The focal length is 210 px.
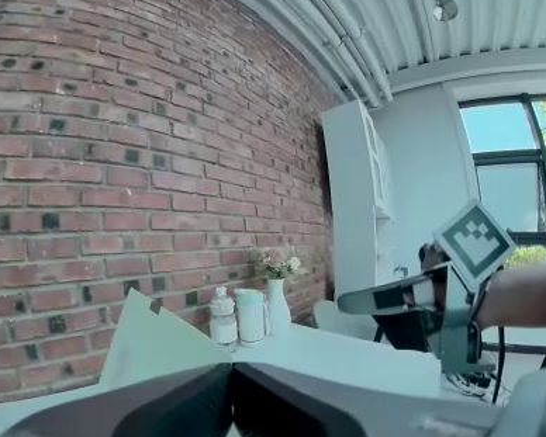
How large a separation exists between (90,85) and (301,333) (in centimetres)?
101.1

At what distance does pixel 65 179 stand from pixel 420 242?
2.468m

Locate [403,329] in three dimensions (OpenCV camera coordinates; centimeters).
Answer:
(15.9, 12.2, 21.8)

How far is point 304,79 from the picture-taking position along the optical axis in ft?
4.712

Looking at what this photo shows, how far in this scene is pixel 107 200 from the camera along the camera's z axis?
0.416 meters

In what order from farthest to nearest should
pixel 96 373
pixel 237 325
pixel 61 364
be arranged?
pixel 237 325, pixel 96 373, pixel 61 364

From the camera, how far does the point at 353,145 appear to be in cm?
123.1

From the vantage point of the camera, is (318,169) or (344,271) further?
(318,169)

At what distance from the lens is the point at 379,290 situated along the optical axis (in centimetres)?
21.5

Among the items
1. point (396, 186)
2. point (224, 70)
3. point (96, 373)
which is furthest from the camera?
point (396, 186)

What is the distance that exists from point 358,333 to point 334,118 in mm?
1244

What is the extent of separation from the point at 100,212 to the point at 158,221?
0.505 feet

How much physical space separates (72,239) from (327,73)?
2201 millimetres

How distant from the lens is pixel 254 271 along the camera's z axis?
79.3 cm

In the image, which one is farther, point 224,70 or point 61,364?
point 224,70

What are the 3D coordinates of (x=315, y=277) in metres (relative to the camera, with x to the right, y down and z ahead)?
(0.252, 0.331, 1.194)

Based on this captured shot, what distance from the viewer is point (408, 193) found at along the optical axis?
2027mm

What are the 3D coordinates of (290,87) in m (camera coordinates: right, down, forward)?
(0.128, -0.792, 1.240)

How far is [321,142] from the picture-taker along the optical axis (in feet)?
4.796

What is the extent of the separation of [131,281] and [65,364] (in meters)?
0.265

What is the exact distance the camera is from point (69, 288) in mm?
313

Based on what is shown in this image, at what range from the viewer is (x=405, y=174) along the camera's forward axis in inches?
81.07

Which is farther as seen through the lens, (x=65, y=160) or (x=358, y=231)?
(x=358, y=231)
